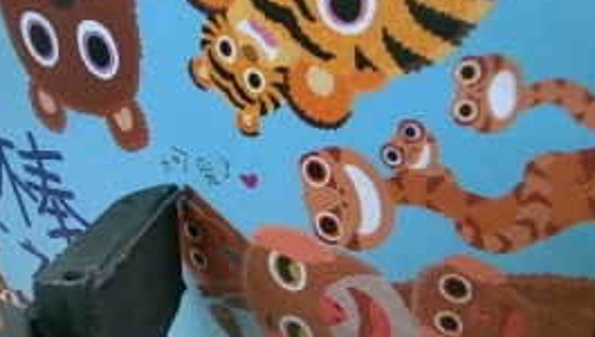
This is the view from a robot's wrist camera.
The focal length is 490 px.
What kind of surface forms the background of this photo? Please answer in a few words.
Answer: A blue surface illustrated with cartoon animals
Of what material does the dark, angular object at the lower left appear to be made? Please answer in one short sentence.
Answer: It appears to be made of hard plastic or painted metal.
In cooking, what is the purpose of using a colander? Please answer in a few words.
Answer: Draining liquid from food
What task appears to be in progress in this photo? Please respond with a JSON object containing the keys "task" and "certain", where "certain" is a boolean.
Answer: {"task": "possibly positioning a gripper near an illustrated surface", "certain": false}
How far do you reckon the surface at column 360, row 259 is from the spot at column 373, row 48?
Answer: 33mm
